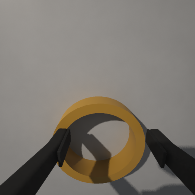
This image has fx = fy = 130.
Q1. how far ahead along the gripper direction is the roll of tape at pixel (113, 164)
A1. 18 mm

